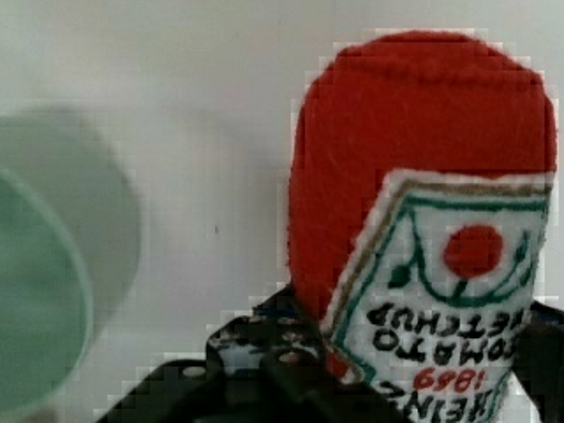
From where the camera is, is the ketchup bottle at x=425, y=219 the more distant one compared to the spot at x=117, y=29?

no

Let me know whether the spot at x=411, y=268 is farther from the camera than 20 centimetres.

no

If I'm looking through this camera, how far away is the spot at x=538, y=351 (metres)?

0.131 metres from the camera.

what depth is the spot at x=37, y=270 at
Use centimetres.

23.6 centimetres from the camera.

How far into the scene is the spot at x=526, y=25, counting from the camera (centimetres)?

It's about 21.3 centimetres away.

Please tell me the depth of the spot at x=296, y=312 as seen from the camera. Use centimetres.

Its depth is about 13.9 centimetres.

